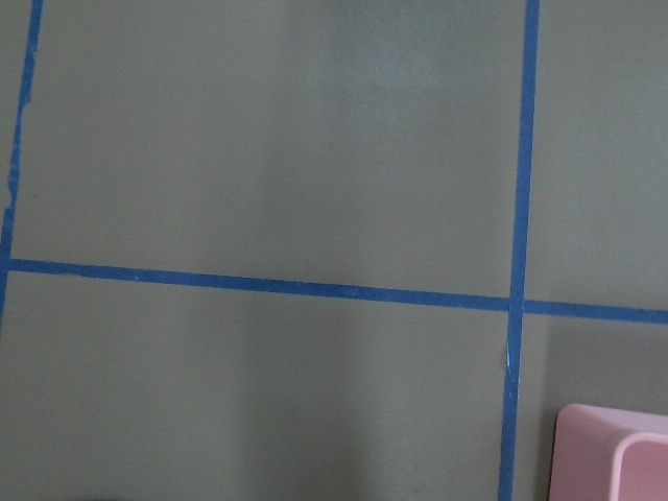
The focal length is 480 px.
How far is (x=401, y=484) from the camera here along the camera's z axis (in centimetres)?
35.2

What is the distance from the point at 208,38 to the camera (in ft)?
1.266

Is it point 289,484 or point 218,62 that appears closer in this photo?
point 289,484

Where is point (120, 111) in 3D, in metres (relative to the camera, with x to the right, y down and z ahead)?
(-0.173, -0.111, 0.388)

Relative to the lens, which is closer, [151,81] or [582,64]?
[582,64]

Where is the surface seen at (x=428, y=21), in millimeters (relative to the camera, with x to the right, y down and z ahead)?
(72, -176, 372)

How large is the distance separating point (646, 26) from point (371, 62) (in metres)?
0.207

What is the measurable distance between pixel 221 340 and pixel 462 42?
0.294 meters

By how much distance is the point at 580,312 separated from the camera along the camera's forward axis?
349 millimetres

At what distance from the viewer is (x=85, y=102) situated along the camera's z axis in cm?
39.1

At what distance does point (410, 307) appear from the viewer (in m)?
0.360

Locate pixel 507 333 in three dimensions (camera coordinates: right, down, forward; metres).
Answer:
(0.126, 0.062, 0.353)

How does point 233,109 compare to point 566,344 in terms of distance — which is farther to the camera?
point 233,109

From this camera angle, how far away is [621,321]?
34.7 centimetres

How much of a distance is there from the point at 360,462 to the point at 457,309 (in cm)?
13.4

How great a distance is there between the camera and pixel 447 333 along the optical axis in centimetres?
35.6

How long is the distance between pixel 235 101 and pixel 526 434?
33.2cm

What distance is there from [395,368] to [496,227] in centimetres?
12.9

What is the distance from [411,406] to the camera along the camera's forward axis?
1.165ft

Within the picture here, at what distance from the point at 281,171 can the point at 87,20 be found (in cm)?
20.8

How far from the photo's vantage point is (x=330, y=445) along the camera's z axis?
0.358 m
